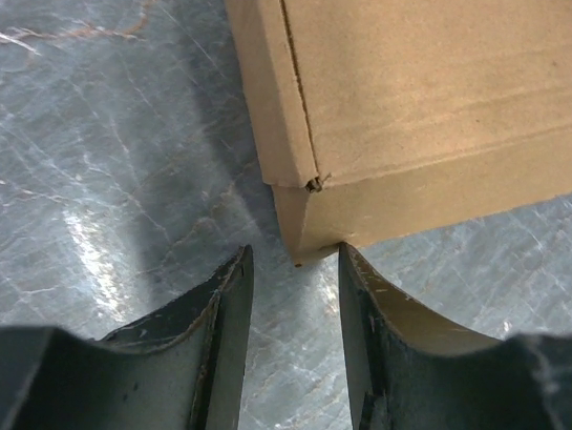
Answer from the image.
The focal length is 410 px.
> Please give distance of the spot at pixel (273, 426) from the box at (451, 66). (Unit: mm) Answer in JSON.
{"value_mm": 143}
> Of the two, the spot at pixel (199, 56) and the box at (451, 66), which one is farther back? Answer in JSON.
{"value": "spot at pixel (199, 56)"}
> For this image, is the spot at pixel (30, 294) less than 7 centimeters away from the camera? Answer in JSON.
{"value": false}
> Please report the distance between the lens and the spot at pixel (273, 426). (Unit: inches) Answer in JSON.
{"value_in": 6.4}
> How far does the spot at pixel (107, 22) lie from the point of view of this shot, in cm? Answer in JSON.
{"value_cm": 13.5}
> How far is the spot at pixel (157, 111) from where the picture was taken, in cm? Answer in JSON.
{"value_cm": 14.2}
